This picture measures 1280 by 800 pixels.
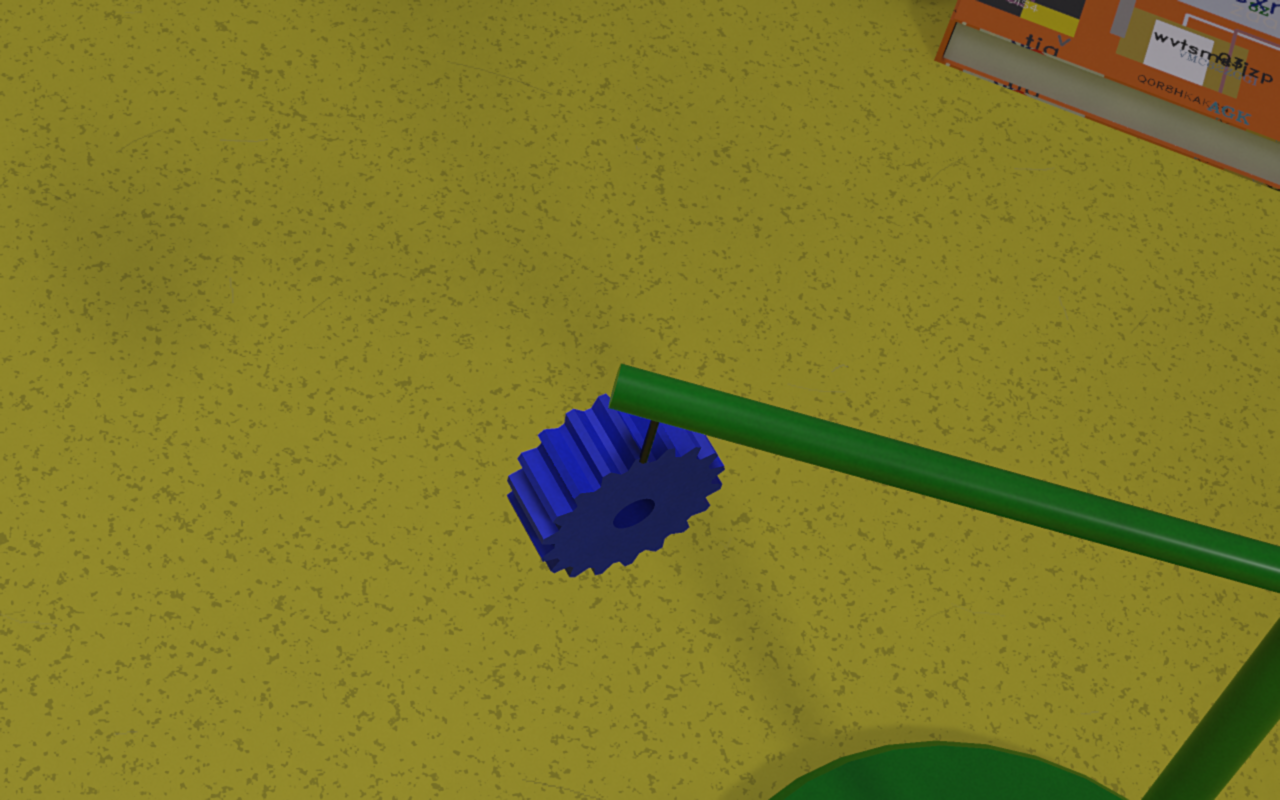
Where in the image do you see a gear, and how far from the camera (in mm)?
(609, 489), 383 mm

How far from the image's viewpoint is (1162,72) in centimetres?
72.6

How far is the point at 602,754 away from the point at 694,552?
2.66 inches

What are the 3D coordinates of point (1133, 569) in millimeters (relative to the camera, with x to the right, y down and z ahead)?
(136, 47, 626)

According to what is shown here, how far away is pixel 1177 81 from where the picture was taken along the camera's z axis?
72.5 centimetres

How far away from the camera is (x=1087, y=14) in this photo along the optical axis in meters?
0.737

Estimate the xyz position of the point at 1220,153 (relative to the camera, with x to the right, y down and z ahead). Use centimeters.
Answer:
(18.7, -7.9, 73.0)

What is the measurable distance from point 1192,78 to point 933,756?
27.5 centimetres

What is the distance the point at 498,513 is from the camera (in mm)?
598

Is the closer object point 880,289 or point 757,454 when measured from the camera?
point 757,454

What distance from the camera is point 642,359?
63.9cm

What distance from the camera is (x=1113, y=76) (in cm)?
72.1

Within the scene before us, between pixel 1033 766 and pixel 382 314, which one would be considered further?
pixel 382 314

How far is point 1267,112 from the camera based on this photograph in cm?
72.4

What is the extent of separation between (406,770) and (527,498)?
0.177 meters

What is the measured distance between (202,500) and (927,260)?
23.3 cm

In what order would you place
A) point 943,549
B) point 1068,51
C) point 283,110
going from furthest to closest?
1. point 1068,51
2. point 283,110
3. point 943,549

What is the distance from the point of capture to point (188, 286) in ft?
2.052
